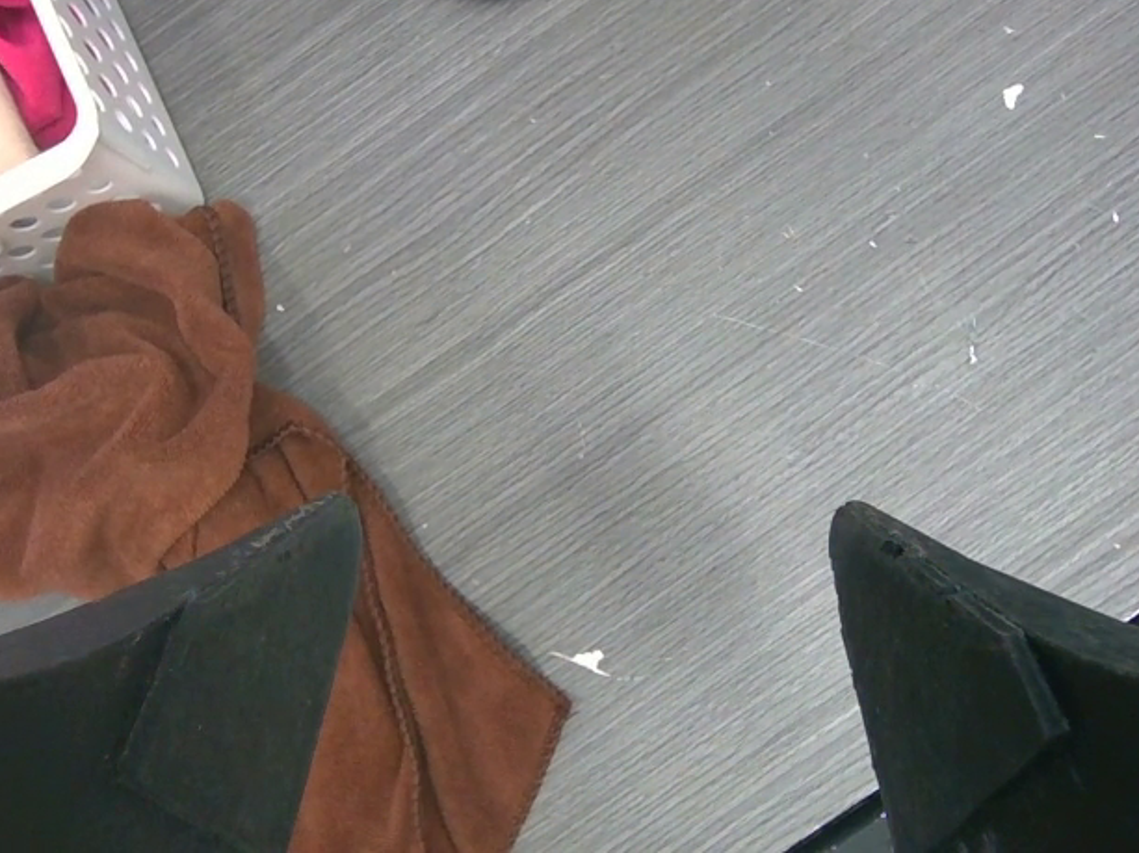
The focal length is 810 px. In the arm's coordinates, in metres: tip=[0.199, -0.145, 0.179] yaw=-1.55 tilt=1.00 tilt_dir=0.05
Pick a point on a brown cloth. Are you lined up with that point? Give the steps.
Brown cloth: at (71, 445)
Where the gripper would land if it went straight down: (621, 510)
Error right in the picture ~ -0.180 m
Error up in the picture ~ 0.021 m
Picture right, in the arm's axes = (cos(yaw), sin(yaw)) = (cos(-1.55), sin(-1.55)) = (0.021, -1.000)
Picture up, in the arm's axes = (-sin(yaw), cos(yaw)) = (1.000, 0.021)
Move = error right * picture right + error up * picture up = -0.180 * (0.021, -1.000) + 0.021 * (1.000, 0.021) = (0.017, 0.180) m
New position = tip + move = (0.199, -0.145) + (0.017, 0.180) = (0.216, 0.035) m
Distance to move = sqrt(0.017**2 + 0.180**2) = 0.181 m
Lined up (within 0.02 m)? 0.181 >= 0.02, so no
